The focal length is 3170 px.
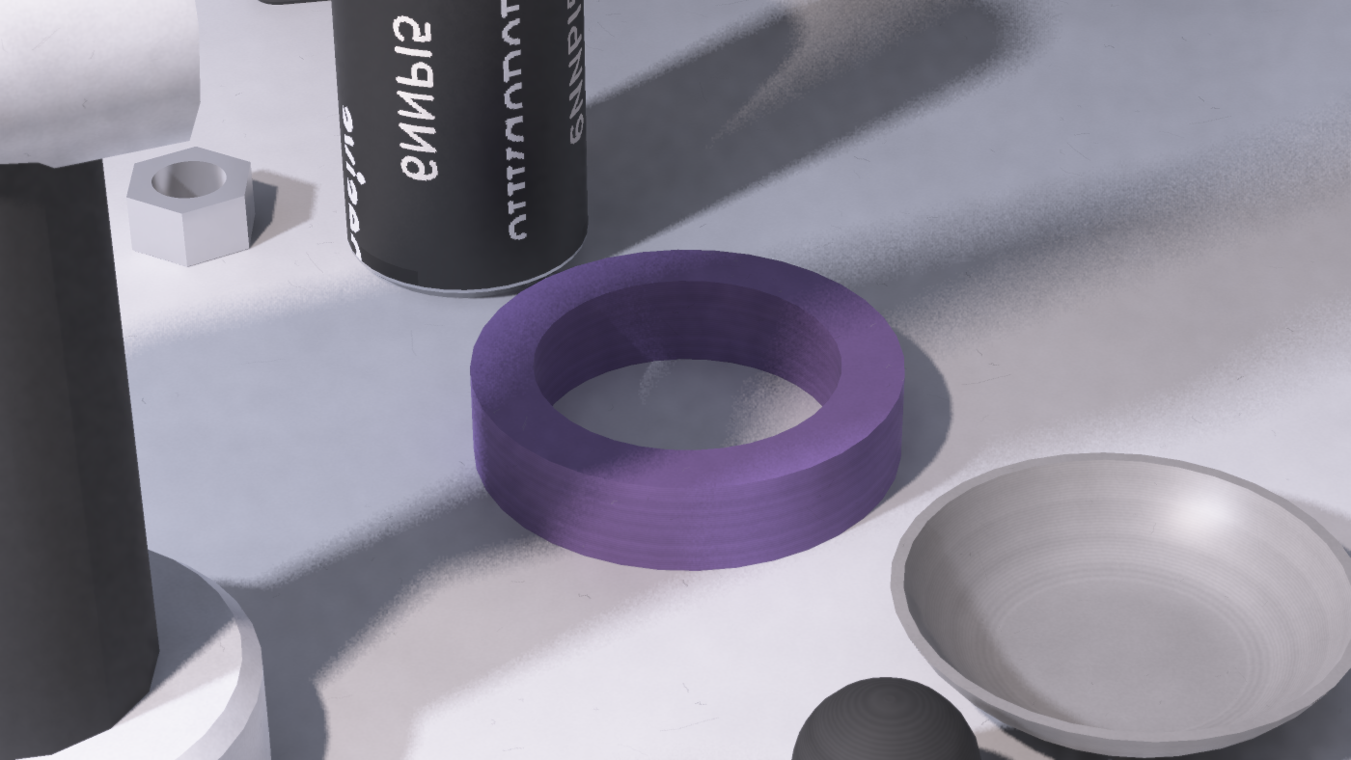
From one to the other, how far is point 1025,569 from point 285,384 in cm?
20.2

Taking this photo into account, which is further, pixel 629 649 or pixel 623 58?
pixel 623 58

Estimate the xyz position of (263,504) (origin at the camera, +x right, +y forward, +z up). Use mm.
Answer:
(-100, 772, -30)

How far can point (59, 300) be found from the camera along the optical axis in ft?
1.94

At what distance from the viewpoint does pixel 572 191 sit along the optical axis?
0.85m

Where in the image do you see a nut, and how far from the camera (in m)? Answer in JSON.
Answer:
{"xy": [191, 206], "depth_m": 0.857}

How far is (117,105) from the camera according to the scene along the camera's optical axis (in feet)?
1.85

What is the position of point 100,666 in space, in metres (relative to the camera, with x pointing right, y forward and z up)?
(-0.115, 0.638, -0.058)

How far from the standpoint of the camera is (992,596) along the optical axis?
0.73 metres

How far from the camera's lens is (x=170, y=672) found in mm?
662

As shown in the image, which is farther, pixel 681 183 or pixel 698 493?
pixel 681 183

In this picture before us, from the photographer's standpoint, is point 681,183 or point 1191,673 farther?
point 681,183

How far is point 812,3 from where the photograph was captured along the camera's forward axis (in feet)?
3.27

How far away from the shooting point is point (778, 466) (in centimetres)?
74.3

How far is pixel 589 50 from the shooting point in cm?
96.9

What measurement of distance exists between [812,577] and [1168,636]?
0.278 ft

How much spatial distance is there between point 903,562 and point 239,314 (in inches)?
8.66

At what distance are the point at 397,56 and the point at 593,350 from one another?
9.0 centimetres
